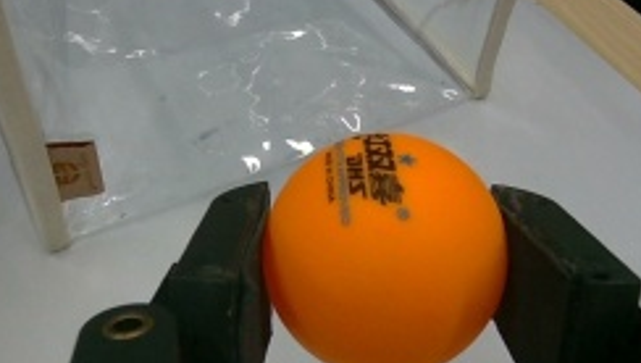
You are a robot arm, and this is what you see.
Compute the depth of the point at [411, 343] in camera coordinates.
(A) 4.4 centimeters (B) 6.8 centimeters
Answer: (B)
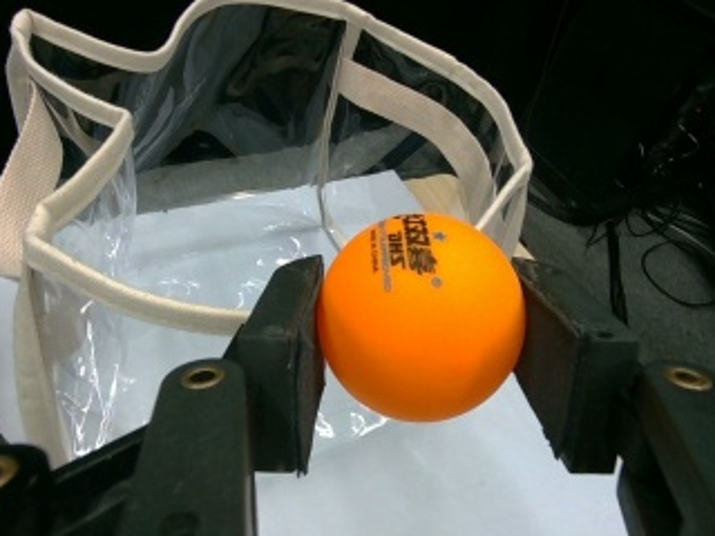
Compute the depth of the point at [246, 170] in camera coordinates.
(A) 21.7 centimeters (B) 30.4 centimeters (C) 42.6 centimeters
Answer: (C)
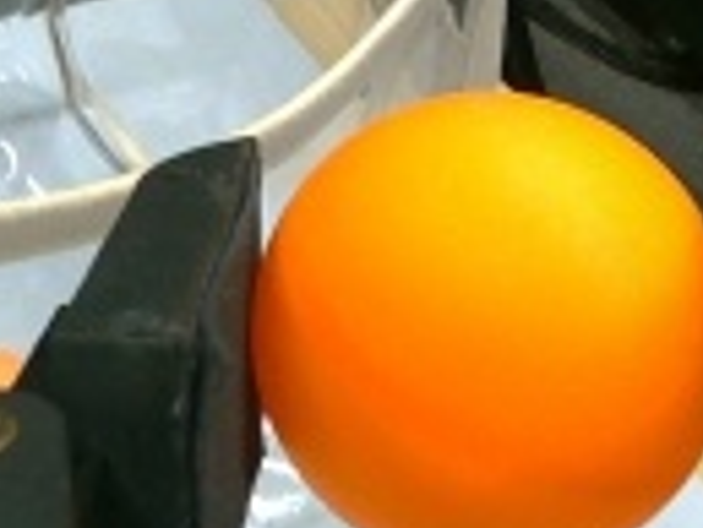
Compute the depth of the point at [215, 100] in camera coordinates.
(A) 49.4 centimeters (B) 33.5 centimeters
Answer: (A)
